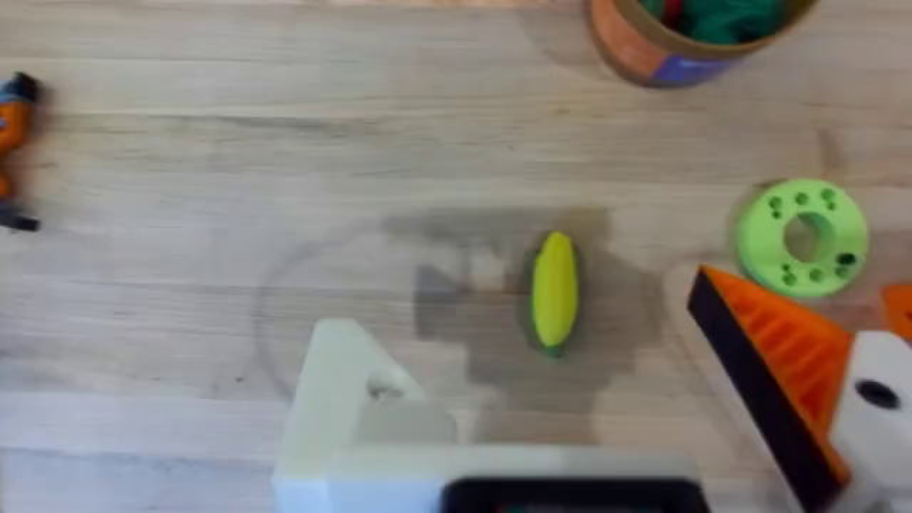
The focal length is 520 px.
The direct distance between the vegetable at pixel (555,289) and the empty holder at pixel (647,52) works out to 17.4cm.
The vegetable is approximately 3.2cm in width.
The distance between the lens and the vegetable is 38.1cm.
